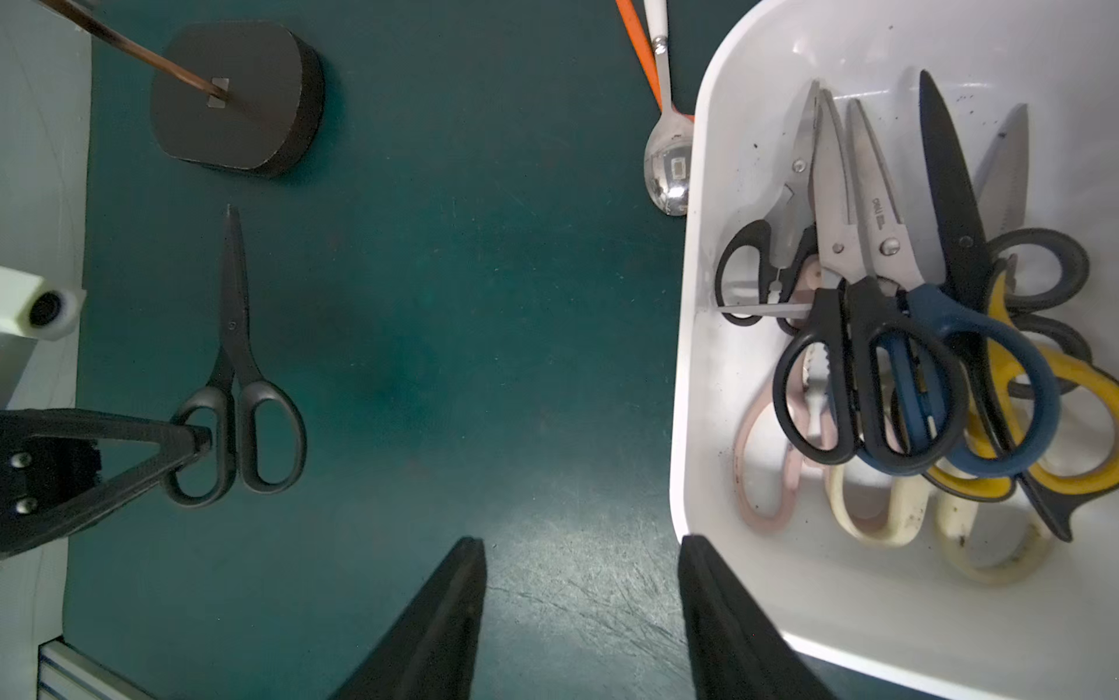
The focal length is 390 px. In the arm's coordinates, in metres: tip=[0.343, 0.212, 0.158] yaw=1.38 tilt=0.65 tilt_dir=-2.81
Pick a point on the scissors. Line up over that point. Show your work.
Scissors: at (783, 234)
Going straight down, the gripper lands at: (663, 458)
Error right in the picture ≈ 0.066 m
Error up in the picture ≈ 0.114 m
Picture right, in the arm's axes = (cos(yaw), sin(yaw)) = (cos(1.38), sin(1.38)) = (0.190, 0.982)
Picture up, in the arm's axes = (-sin(yaw), cos(yaw)) = (-0.982, 0.190)
Move = error right · picture right + error up · picture up = 0.066 · (0.190, 0.982) + 0.114 · (-0.982, 0.190) = (-0.099, 0.086) m
New position = tip + move = (0.343, 0.212) + (-0.099, 0.086) = (0.244, 0.298) m
Length of the move = √((-0.099)² + 0.086²) = 0.131 m
Lined up to begin with (within 0.02 m)? 0.131 ≥ 0.02, so no
